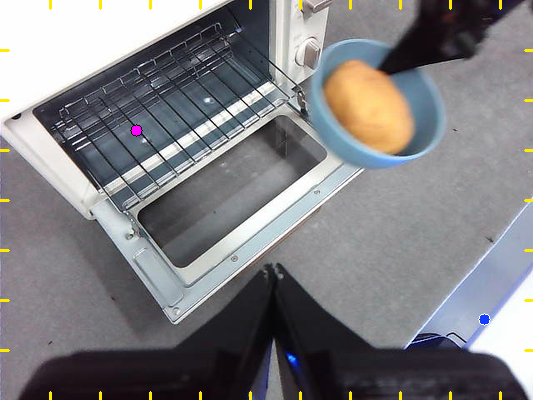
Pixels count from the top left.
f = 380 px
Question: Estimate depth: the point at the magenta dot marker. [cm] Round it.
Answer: Roughly 49 cm.

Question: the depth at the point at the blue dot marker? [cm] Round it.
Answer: Maybe 41 cm.

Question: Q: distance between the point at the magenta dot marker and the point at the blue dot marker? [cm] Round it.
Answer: About 47 cm, straight-line.

